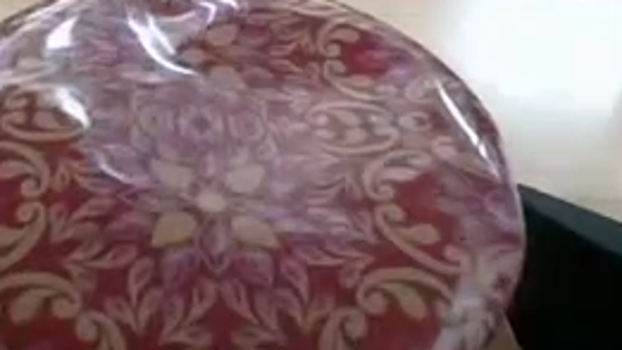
1. Point x=5, y=96 vs point x=530, y=348: is the first one nearer the camera? Answer in JSON.
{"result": true}
2. Distance, point x=282, y=270 to point x=187, y=32 (cm)? Answer in JSON.
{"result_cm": 3.6}
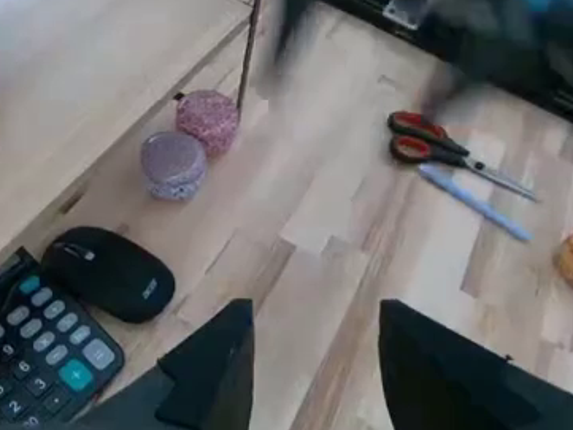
3. Point x=494, y=45 vs point x=46, y=310: is the first one nearer the camera? Answer in JSON.
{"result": true}
4. Distance, point x=273, y=348 to point x=34, y=246 (cm)? Answer in JSON.
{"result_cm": 22.9}
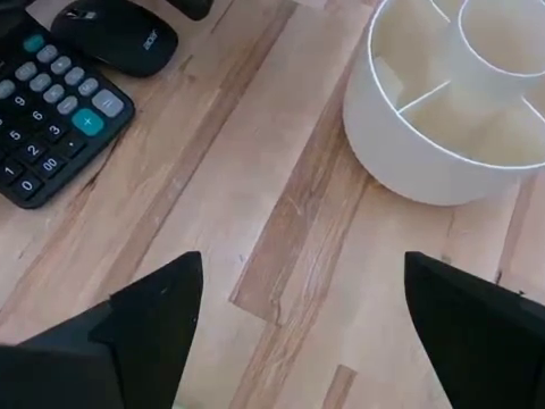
5. Distance, point x=543, y=236 to point x=360, y=233 (cm)? Answer in JSON.
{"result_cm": 15.3}
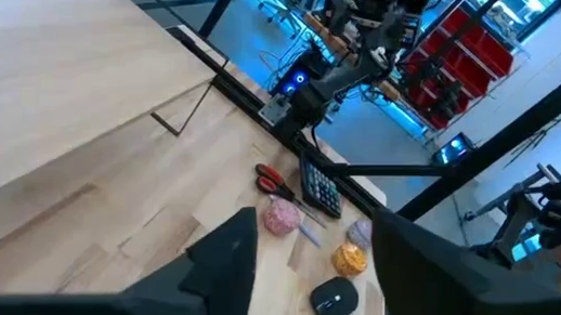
6. Distance, point x=284, y=238 to point x=29, y=134 (cm)? Answer in JSON.
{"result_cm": 44.8}
